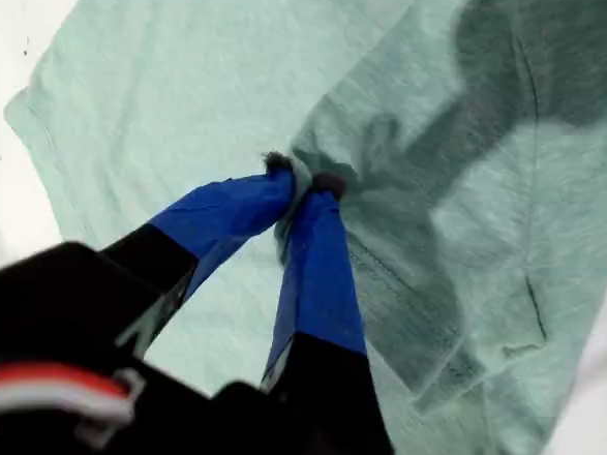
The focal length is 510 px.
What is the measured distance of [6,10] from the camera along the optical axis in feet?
1.32

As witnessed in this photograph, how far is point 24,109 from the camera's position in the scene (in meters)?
0.40

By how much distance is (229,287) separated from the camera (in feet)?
0.91

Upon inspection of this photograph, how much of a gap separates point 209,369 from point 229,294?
46 mm

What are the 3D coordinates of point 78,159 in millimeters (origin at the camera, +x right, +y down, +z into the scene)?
(-157, -47, 353)

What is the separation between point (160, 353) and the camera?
12.14 inches

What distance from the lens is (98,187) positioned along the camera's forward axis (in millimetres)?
337

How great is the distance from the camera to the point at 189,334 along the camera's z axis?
0.968ft

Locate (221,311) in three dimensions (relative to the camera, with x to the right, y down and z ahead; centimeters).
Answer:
(-4.5, 4.7, 28.1)

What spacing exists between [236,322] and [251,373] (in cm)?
2.9

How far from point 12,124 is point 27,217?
0.08m

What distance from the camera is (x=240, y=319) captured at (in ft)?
0.90

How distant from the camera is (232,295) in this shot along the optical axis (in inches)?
10.90

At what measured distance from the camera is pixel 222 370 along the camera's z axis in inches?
11.03

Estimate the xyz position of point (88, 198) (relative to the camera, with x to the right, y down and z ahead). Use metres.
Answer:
(-0.148, -0.020, 0.350)
